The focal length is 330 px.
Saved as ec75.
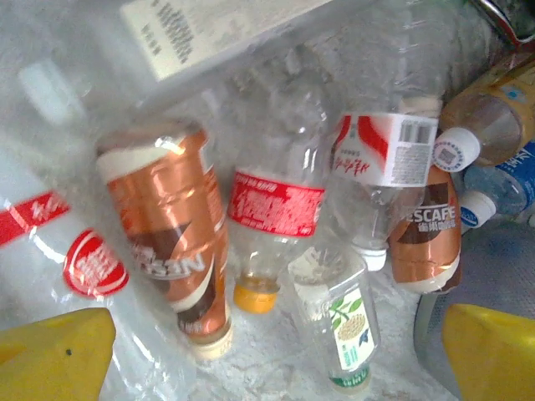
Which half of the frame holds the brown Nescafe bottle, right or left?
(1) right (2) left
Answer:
2
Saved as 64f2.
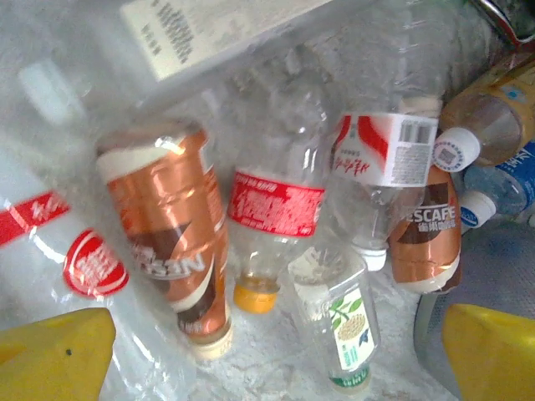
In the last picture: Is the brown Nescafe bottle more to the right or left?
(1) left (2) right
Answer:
1
